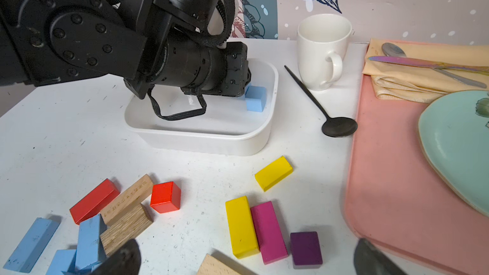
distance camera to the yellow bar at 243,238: 24.1cm
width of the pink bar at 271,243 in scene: 2.8cm
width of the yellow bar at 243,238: 2.8cm
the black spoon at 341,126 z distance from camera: 32.3cm
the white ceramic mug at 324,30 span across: 7.3cm
